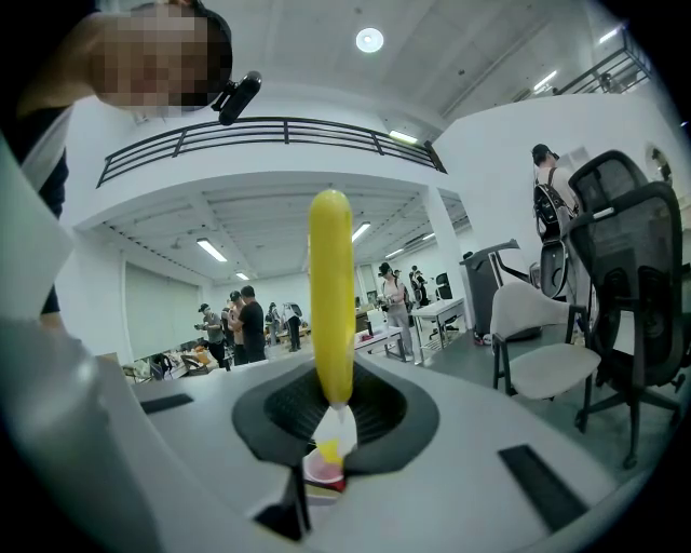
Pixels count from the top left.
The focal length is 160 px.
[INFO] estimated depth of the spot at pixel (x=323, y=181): 1.868m
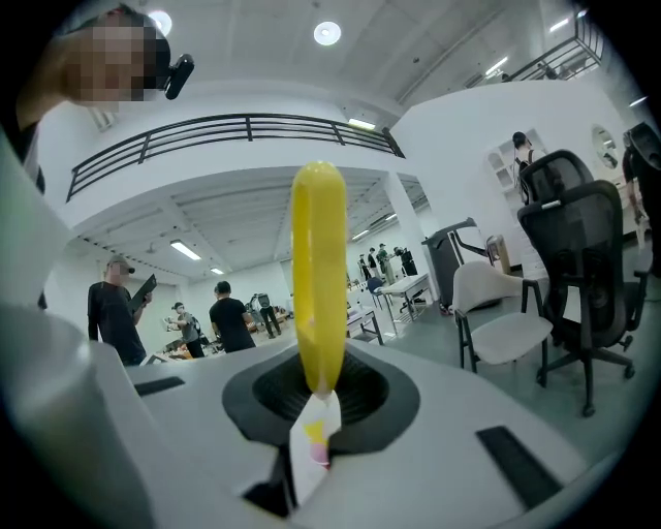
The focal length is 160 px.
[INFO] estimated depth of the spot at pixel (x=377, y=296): 3.776m
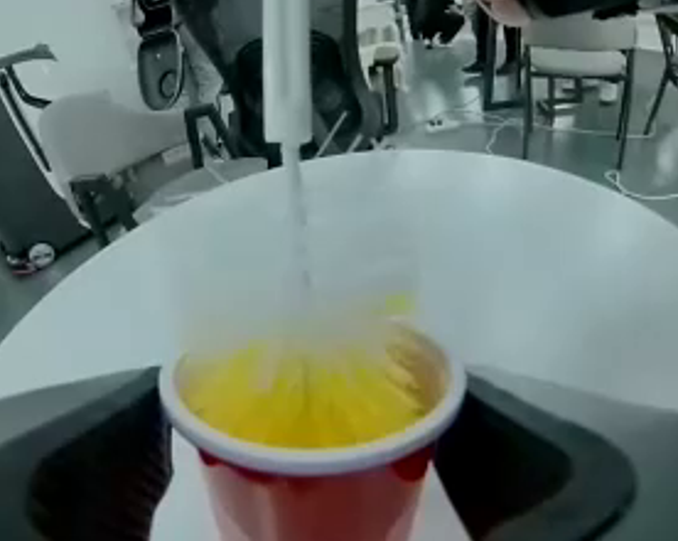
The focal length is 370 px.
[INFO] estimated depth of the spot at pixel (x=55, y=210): 1.603m
